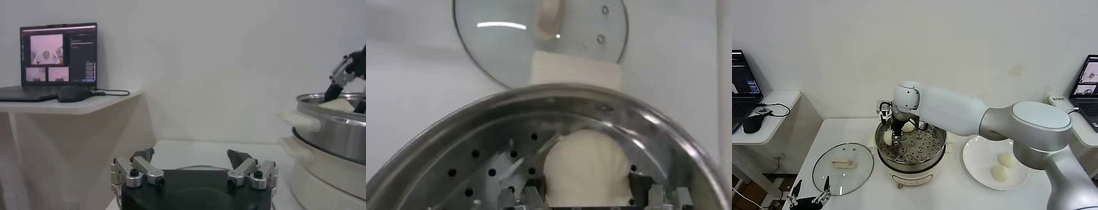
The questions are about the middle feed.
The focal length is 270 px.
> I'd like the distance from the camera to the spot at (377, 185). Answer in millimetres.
176
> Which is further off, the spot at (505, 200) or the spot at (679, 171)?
spot at (679, 171)
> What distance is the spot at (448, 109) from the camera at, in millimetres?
402
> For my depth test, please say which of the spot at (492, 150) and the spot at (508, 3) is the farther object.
spot at (508, 3)
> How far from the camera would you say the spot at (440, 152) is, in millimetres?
237
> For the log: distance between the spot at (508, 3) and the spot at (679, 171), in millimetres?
359
